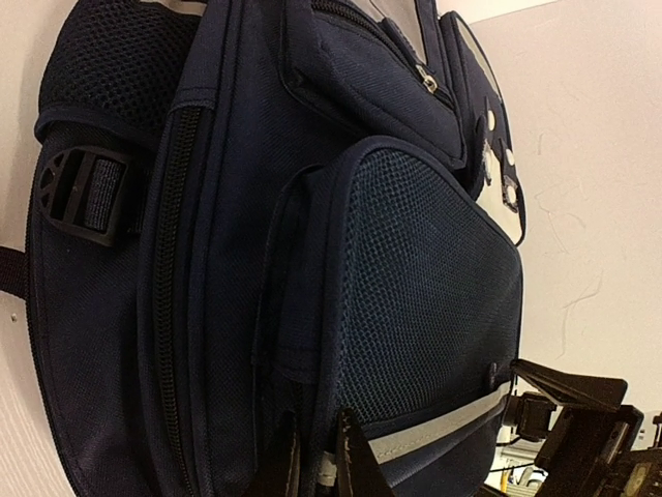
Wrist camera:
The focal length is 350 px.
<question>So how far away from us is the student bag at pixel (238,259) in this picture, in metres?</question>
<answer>about 0.097 metres</answer>
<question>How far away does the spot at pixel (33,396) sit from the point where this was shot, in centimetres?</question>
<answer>about 12.8 centimetres</answer>
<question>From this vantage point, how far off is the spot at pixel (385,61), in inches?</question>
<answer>about 5.2 inches</answer>
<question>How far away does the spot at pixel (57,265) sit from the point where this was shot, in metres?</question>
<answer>about 0.088 metres</answer>
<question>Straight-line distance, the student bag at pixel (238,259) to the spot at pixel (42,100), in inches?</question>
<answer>about 3.3 inches</answer>
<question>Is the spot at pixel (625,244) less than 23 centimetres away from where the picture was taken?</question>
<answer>no</answer>
